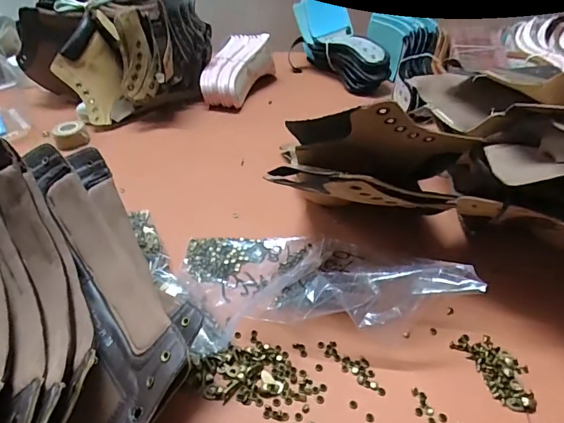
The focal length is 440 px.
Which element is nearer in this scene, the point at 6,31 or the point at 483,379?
the point at 483,379

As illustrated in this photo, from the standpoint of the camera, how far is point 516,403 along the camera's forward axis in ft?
1.016

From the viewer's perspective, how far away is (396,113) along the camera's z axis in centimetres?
32.2

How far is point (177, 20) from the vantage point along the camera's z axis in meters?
0.704

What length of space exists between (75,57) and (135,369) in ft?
1.967

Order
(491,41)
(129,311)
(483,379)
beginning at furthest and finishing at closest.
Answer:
(491,41), (483,379), (129,311)

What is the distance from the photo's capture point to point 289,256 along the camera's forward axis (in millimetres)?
435

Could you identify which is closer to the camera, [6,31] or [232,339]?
[232,339]

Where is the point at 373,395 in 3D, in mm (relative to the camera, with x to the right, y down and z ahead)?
(66, 133, 318)

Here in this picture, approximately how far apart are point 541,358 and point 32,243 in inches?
15.01

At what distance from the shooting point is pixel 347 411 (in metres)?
0.309

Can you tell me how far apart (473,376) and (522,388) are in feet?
0.107

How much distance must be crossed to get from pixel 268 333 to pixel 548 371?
0.210m

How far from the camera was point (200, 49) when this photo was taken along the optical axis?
0.715 metres

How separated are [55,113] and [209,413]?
674 millimetres

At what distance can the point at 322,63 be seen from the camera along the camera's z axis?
0.824m

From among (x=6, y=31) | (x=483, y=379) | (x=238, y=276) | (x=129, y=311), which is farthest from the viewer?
(x=6, y=31)

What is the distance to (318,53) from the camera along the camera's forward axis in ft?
2.661

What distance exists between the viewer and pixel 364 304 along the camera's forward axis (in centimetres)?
32.7

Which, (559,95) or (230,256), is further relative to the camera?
(230,256)

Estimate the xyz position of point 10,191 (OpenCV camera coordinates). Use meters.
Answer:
(-0.186, -0.014, 0.295)

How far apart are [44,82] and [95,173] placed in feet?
1.749

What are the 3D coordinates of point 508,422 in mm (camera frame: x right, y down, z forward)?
(153, 143, 300)
